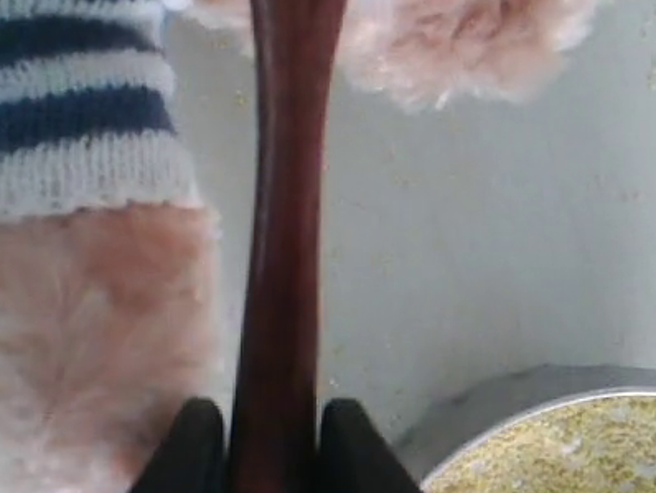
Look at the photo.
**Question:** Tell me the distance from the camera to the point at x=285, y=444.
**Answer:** ~4.1 inches

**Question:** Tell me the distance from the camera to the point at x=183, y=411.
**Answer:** ~4.4 inches

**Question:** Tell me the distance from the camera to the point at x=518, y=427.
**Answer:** ~8.8 inches

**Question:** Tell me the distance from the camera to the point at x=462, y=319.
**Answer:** ~10.0 inches

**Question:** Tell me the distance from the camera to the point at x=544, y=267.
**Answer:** ~10.1 inches

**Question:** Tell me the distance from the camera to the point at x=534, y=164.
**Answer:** ~9.8 inches

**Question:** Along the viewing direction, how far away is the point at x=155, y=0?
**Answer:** ~5.8 inches

